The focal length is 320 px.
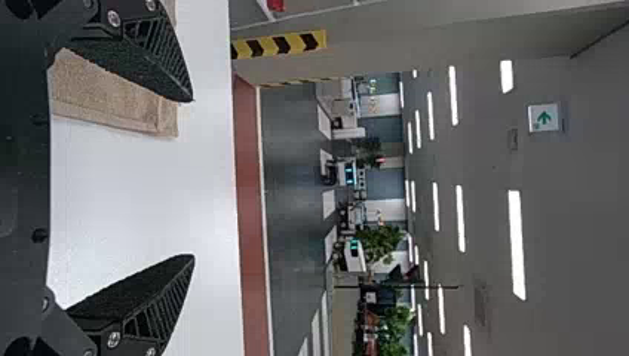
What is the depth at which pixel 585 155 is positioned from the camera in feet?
8.171

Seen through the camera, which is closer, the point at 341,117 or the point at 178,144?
the point at 178,144

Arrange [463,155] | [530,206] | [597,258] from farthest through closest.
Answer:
[463,155]
[530,206]
[597,258]

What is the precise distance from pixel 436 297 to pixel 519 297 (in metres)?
5.024

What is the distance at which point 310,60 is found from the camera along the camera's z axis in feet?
7.993

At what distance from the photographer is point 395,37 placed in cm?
211.9

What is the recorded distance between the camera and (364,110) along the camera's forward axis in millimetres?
9003

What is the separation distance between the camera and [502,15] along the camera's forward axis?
191.0 centimetres

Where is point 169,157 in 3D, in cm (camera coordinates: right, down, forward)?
(-18.6, -2.3, 39.8)

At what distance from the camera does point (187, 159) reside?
43.8 cm

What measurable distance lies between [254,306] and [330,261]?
4125mm

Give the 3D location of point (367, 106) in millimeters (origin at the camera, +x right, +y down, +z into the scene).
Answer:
(1319, -1949, 8898)

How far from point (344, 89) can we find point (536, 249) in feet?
17.779

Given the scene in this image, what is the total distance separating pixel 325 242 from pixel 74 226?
6.414 metres

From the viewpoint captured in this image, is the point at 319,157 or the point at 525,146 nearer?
the point at 525,146

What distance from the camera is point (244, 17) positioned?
6.864 feet

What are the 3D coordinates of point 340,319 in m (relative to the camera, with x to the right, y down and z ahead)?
(0.473, 3.209, 7.197)

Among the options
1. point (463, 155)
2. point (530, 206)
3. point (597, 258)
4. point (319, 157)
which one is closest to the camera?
point (597, 258)

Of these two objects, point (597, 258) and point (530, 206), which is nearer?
point (597, 258)

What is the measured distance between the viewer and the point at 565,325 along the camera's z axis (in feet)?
9.496

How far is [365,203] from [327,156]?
255.7 centimetres

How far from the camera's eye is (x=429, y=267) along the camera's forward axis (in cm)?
894.8

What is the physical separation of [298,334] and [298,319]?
0.583 ft
